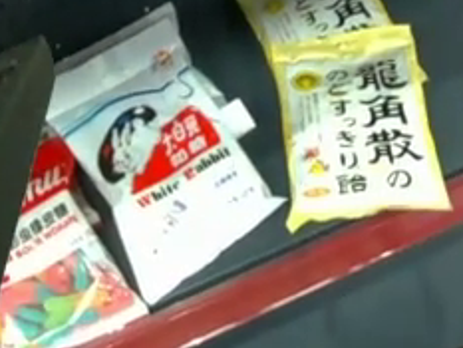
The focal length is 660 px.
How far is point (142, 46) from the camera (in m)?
0.613
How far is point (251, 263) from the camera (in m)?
0.534
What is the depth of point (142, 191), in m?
0.547
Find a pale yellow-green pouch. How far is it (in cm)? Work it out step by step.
Position in the image: (364, 168)
Edge pixels: (284, 136), (426, 116)
Size in the image = sqrt((426 - 284)^2 + (136 - 116)^2) = 143 px
Actual size ≈ 12.3 cm
Depth = focal length * actual size / size in the image = 660 * 12.3 / 143 = 56.8 cm
